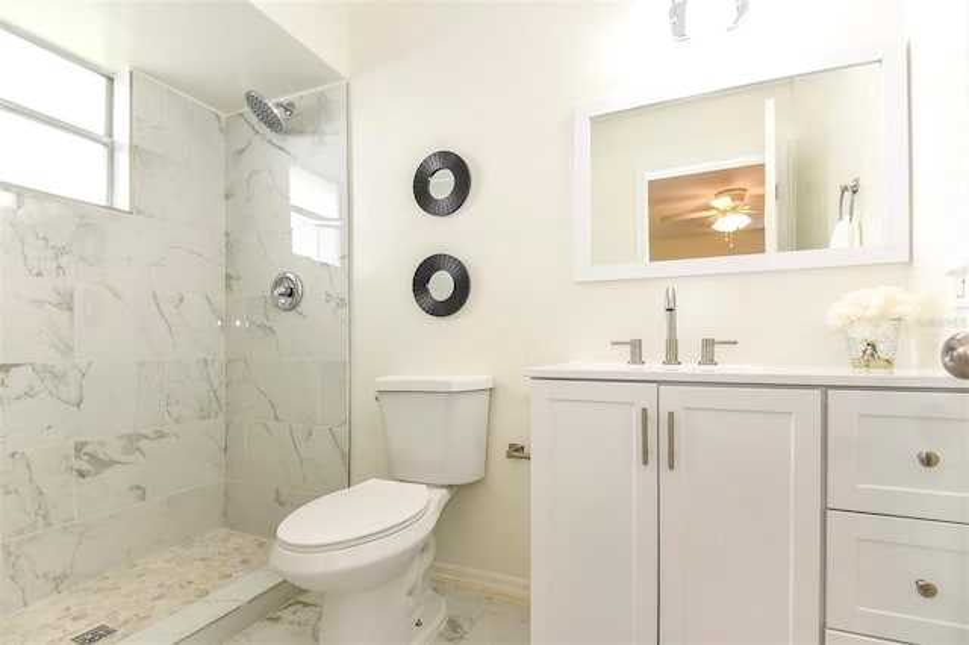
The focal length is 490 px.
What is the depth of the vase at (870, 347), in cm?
124.7
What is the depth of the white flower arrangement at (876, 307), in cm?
123.3
